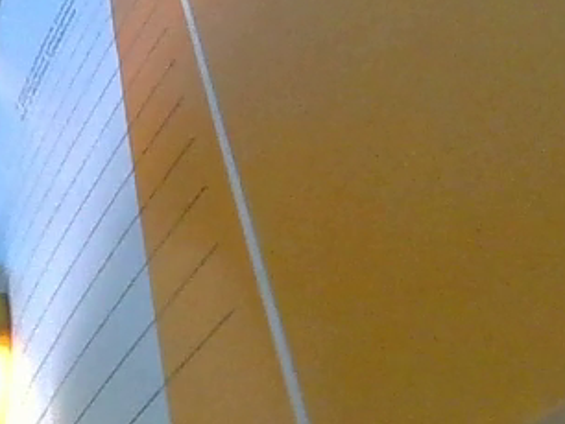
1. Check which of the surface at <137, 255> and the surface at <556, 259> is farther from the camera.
the surface at <137, 255>
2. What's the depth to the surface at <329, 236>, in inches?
2.6 inches
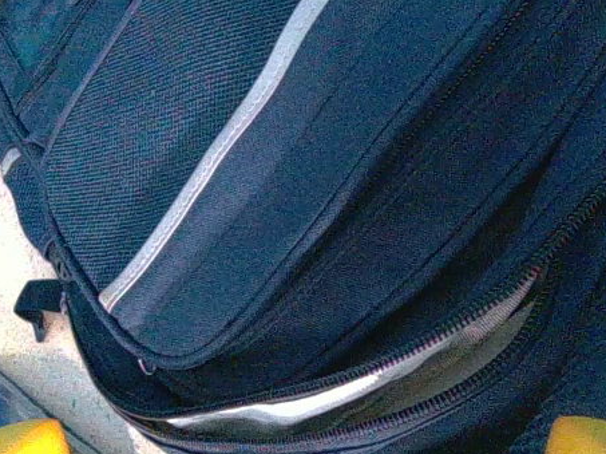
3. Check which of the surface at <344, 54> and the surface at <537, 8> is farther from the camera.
the surface at <344, 54>
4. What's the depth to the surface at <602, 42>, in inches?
5.8 inches
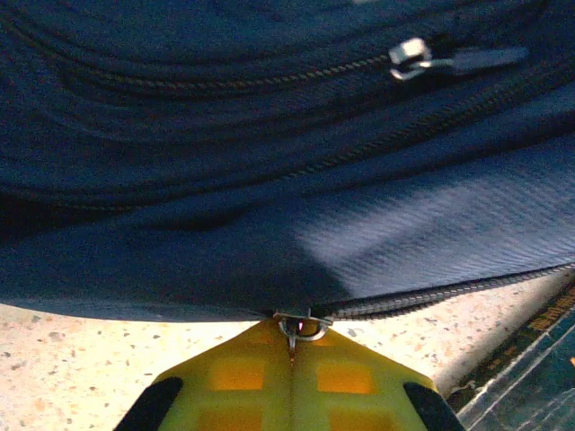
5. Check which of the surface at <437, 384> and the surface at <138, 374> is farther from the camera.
the surface at <437, 384>
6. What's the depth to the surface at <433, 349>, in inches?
6.5 inches
